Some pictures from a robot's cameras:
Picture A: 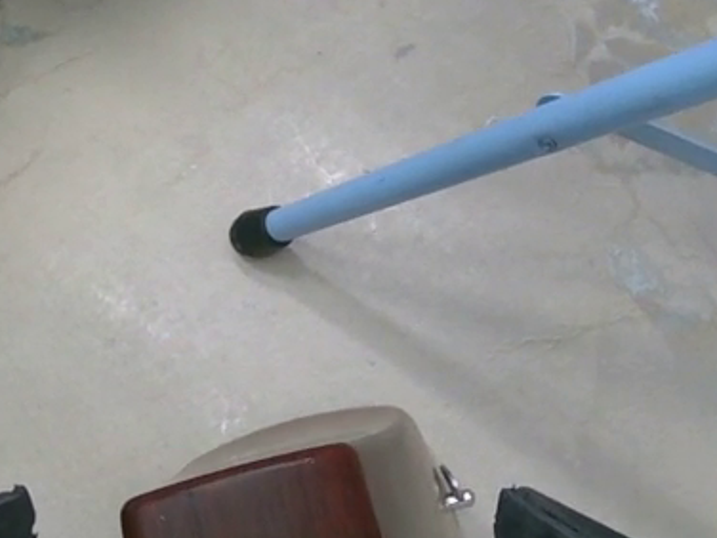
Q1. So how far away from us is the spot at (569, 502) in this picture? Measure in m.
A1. 0.308

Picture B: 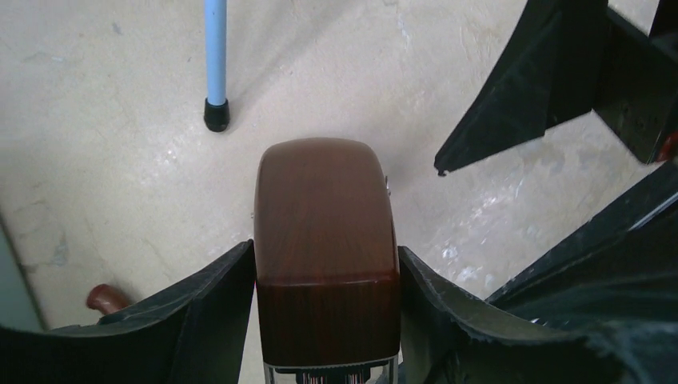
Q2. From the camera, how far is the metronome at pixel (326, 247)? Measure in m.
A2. 0.114

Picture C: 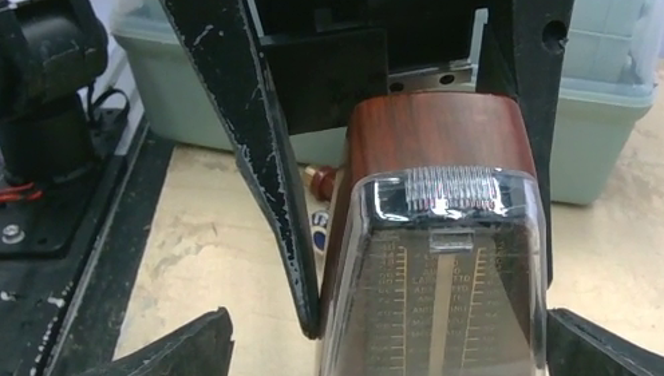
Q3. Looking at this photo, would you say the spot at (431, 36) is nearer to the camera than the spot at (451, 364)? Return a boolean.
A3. false

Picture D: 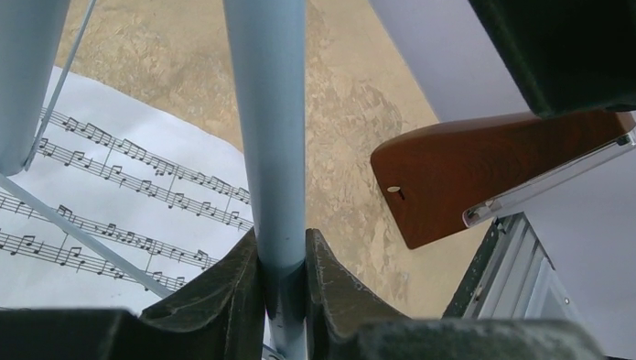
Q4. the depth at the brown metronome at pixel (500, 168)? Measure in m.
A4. 0.328

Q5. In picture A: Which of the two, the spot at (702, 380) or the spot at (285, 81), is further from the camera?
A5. spot at (285, 81)

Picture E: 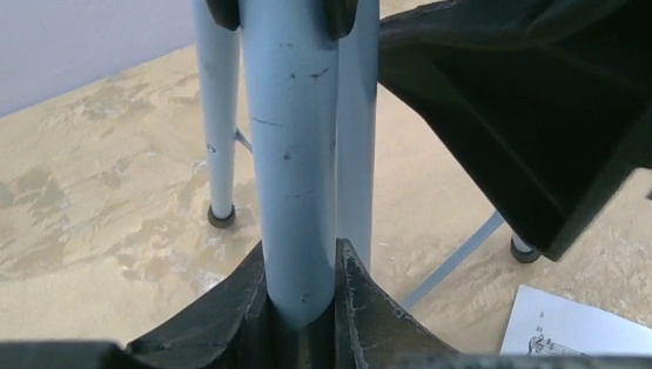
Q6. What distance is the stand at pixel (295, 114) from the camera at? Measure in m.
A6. 0.075

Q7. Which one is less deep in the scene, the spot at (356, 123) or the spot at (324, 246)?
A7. spot at (324, 246)

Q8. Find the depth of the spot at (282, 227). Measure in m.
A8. 0.087

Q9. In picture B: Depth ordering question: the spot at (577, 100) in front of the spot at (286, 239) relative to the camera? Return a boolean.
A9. false

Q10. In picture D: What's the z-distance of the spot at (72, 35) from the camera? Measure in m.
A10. 0.247

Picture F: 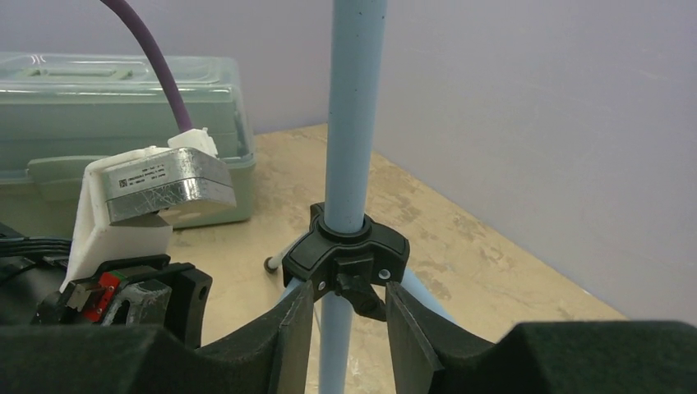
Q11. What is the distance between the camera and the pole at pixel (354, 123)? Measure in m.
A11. 0.138

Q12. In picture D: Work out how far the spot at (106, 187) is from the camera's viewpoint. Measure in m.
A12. 0.230

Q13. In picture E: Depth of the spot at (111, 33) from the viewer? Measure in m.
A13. 0.446

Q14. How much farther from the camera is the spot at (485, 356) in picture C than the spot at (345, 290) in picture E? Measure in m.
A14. 0.027

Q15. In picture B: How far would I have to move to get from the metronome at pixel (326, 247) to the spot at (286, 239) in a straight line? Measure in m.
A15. 0.014

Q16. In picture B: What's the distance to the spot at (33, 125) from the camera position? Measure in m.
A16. 0.279

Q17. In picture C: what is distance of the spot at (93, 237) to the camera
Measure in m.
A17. 0.438

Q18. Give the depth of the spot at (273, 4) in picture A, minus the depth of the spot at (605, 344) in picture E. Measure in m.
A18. 0.091

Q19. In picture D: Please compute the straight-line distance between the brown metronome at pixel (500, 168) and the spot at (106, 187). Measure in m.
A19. 0.292

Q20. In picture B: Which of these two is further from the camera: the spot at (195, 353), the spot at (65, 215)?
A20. spot at (65, 215)

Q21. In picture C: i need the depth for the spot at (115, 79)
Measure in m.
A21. 0.639

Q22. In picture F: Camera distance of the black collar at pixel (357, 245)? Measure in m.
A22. 0.164

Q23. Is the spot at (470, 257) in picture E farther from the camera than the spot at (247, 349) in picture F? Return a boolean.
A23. true

